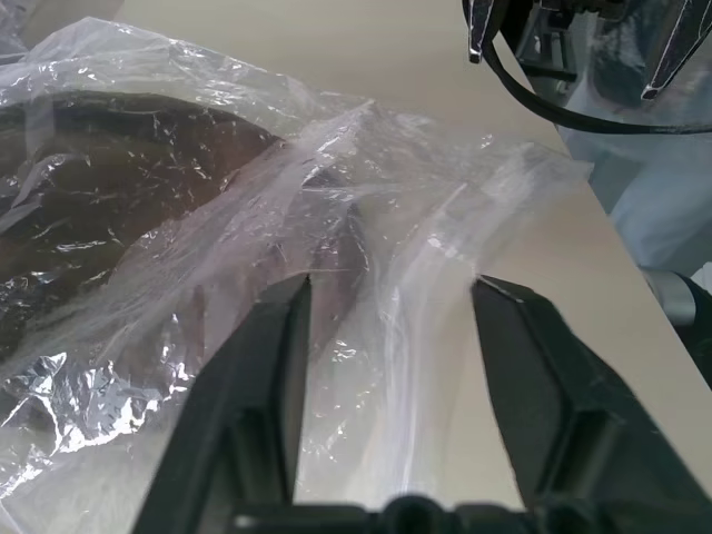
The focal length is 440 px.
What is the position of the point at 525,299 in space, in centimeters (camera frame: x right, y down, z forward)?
(3.2, 0.6, 8.2)

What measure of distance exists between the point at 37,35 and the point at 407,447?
1.034ft

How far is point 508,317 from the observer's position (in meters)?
0.081

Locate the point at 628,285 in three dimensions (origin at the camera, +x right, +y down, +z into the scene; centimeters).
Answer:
(13.7, 0.8, 21.9)

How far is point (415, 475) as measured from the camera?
152mm

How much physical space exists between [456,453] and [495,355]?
0.087 metres

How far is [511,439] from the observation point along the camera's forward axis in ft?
0.258

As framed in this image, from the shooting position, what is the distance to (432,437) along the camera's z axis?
16.0 cm

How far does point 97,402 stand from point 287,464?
3.14 inches

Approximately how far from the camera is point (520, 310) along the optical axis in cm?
7.9

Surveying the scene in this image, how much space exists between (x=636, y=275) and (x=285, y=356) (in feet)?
0.721

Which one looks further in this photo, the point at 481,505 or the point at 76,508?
the point at 76,508

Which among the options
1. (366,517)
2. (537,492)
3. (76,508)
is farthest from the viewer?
(76,508)

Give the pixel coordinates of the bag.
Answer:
(367, 224)

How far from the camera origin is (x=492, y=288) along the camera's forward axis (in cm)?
9.2

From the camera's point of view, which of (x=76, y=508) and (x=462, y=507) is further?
(x=76, y=508)

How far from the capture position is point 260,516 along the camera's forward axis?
5.1 cm

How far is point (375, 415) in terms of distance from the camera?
0.536ft
